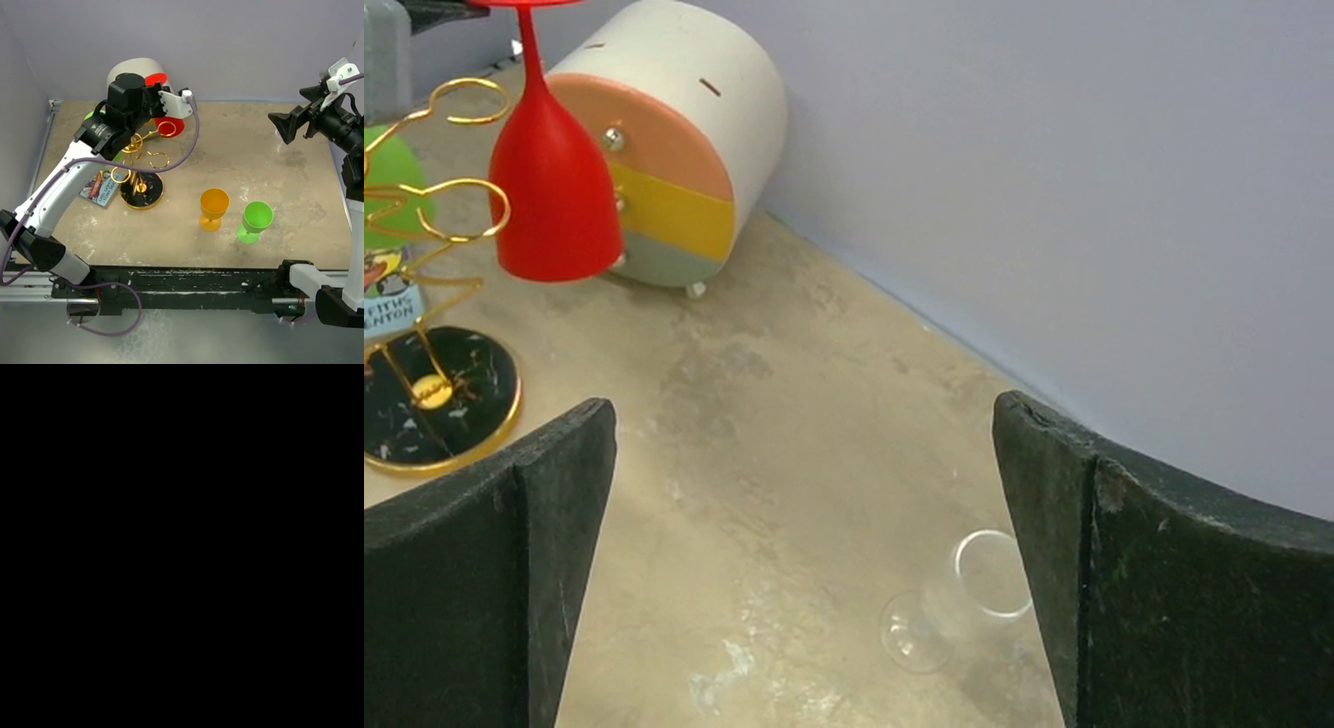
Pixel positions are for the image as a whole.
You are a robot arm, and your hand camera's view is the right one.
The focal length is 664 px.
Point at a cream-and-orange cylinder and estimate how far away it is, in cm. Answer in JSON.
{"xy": [670, 122], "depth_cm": 56.2}
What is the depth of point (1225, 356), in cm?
62.4
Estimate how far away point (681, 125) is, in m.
0.562
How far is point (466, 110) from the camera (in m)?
0.872
